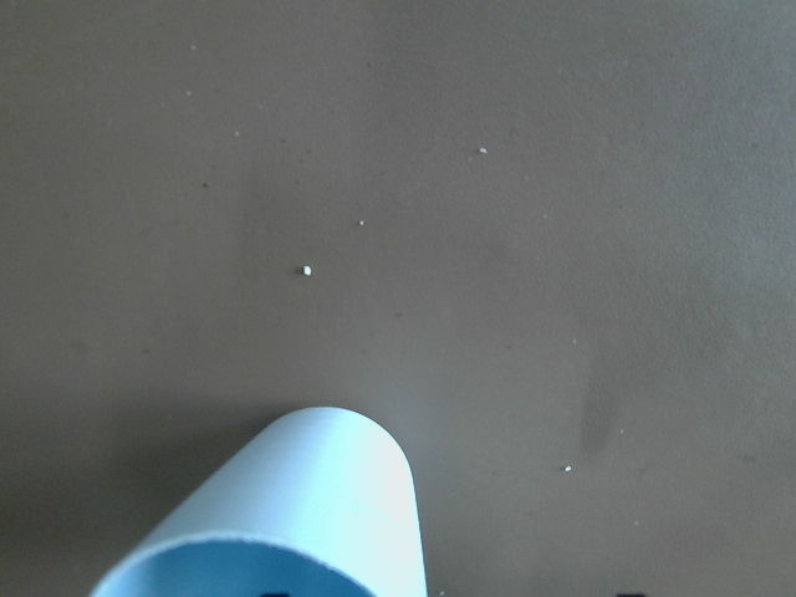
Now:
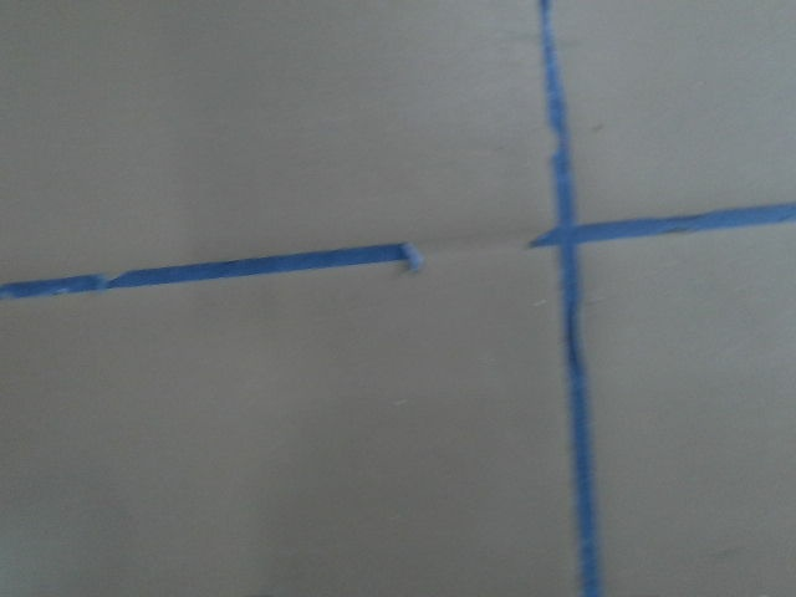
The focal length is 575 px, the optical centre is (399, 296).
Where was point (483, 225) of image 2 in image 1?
out of view
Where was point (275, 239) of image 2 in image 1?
out of view
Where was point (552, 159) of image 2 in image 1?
out of view
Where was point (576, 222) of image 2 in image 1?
out of view
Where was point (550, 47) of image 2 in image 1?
out of view
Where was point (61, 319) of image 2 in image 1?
out of view
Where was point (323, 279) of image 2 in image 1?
out of view
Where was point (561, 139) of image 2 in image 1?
out of view
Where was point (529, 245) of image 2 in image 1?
out of view
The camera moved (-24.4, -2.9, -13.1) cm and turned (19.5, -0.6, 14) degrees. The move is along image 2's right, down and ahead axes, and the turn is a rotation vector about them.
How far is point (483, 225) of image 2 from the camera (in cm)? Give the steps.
In image 1: out of view, so can't triangulate
Depth ≈ 32.8 cm
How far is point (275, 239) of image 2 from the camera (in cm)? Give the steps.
In image 1: out of view, so can't triangulate
Depth ≈ 33.5 cm
